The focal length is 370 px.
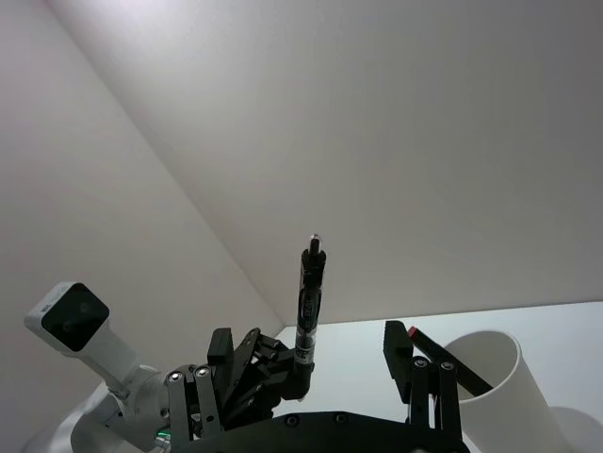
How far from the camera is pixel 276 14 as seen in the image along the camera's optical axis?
496 millimetres

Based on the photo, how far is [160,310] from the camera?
773 mm

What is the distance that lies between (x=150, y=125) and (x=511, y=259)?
2.409 ft

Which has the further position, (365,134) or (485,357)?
(365,134)

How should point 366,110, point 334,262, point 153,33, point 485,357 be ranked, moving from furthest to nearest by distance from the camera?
point 334,262 → point 153,33 → point 366,110 → point 485,357

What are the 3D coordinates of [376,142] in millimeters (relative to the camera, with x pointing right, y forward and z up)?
(108, 547, 125)

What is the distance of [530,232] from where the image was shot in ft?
1.663

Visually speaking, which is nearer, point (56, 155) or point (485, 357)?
point (485, 357)

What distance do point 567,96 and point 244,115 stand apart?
46.2 centimetres

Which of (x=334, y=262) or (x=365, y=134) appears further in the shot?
(x=334, y=262)

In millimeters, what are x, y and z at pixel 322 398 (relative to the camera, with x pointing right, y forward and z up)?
(35, 666, -310)

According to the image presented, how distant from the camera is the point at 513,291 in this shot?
1.875ft

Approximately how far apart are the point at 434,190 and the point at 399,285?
22.4cm

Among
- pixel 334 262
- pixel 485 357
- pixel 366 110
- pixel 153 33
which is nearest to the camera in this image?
pixel 485 357

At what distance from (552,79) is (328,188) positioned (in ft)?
1.140

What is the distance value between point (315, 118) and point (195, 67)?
0.236 meters

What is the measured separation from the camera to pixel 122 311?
2.333 feet

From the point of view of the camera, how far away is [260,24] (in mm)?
517

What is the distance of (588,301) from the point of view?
521mm

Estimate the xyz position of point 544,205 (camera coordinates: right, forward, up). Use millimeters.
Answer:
(315, 480, 28)

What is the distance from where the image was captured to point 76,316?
25.6 cm

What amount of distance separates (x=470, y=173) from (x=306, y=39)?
289mm

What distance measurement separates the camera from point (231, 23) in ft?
1.773
